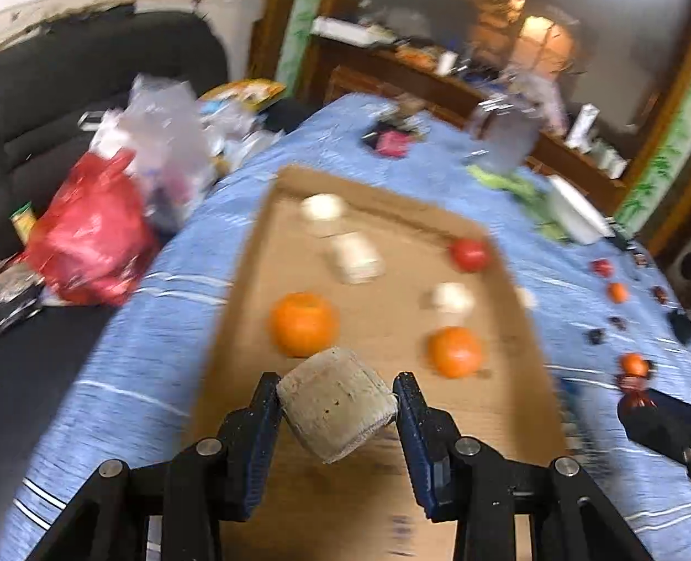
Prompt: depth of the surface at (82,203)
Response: ~407 mm

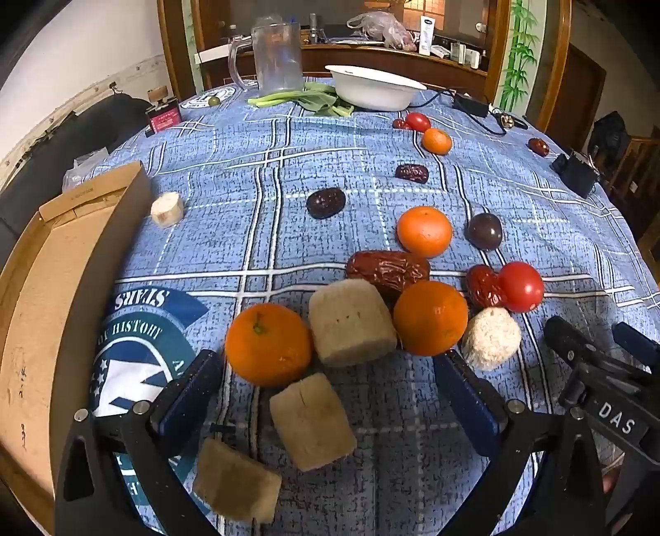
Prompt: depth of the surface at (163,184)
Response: ~197 mm

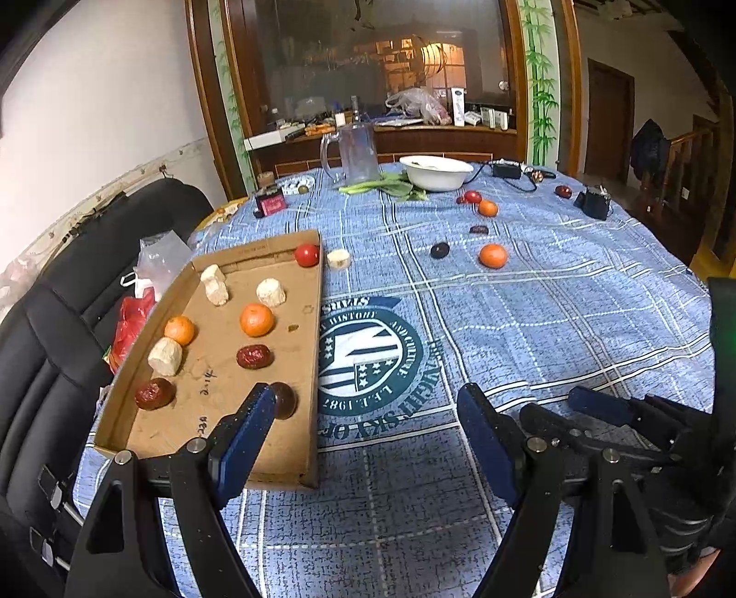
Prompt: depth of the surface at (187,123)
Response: ~1151 mm

